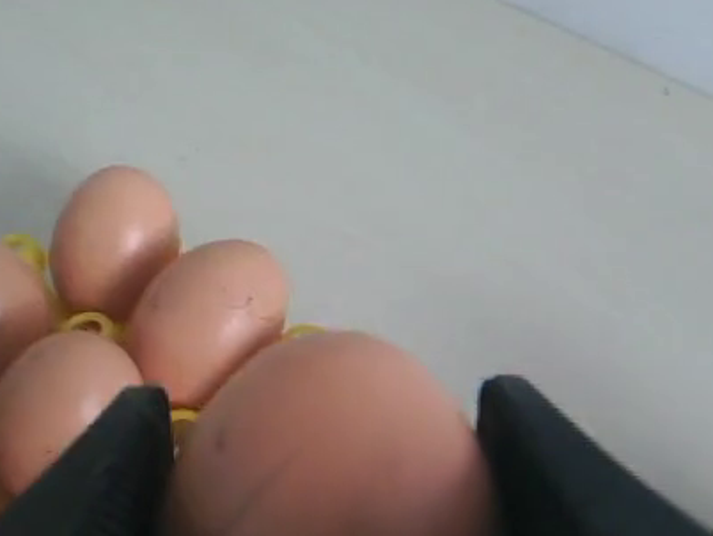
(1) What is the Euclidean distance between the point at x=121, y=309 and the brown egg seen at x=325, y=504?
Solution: 20.0 centimetres.
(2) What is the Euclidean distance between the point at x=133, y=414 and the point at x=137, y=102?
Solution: 33.5 centimetres.
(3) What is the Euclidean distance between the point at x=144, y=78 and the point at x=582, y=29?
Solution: 23.9 centimetres.
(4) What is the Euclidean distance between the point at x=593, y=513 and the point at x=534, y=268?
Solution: 28.9 centimetres.
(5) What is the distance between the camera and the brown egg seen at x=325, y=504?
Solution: 8.9 centimetres.
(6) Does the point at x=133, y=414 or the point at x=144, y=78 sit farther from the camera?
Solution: The point at x=144, y=78.
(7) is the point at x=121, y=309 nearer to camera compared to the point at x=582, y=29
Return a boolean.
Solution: True
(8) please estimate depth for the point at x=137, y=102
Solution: 41.6 centimetres.
